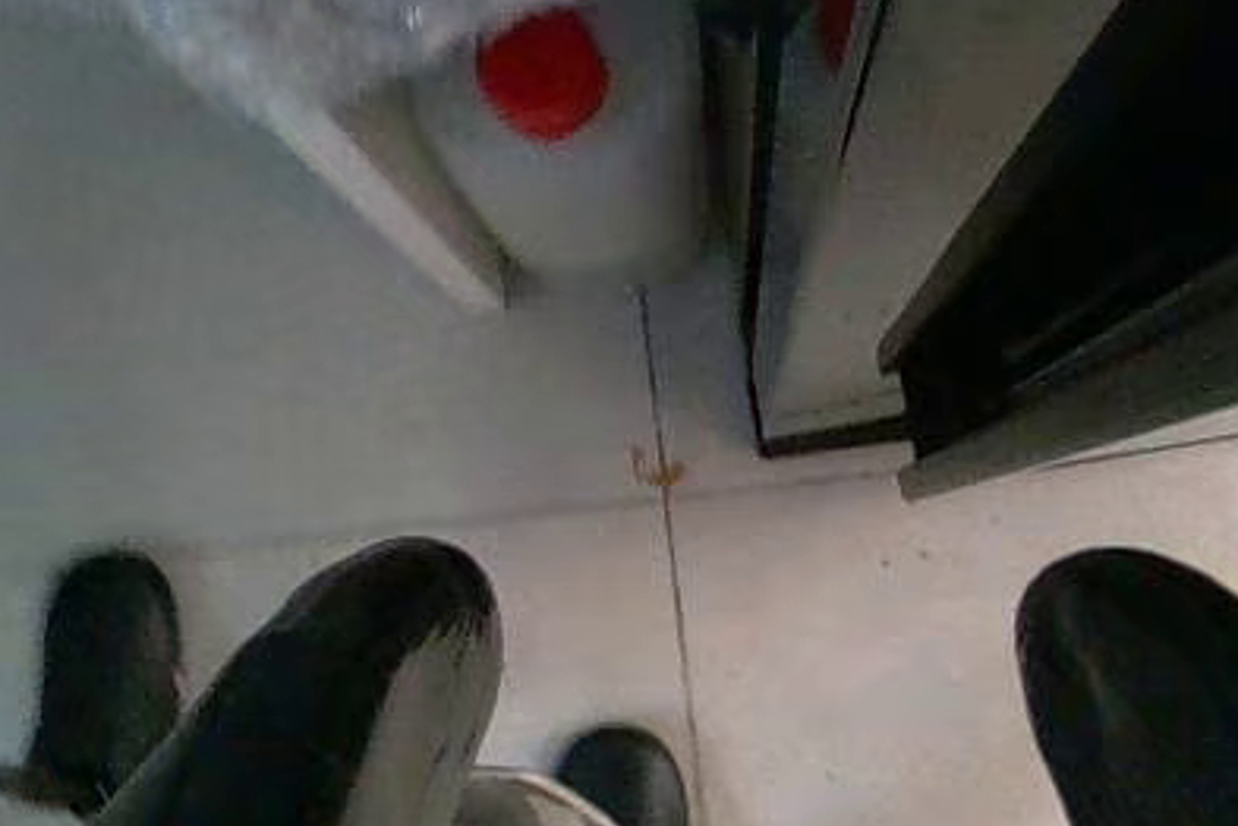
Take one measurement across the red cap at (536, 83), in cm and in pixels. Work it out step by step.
Real span ~ 4.1 cm
Edges: (488, 108), (603, 50)
Apparent span = sqrt((603 - 488)**2 + (108 - 50)**2) = 129 px
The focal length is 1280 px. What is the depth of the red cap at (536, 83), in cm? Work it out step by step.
Depth = focal length * real span / apparent span = 1280 * 4.1 / 129 = 40.7 cm
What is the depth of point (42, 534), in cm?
64.1
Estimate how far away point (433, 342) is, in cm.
64.0
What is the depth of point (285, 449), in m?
0.64
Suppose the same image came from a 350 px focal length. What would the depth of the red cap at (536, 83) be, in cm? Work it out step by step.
Depth = focal length * real span / apparent span = 350 * 4.1 / 129 = 11.1 cm
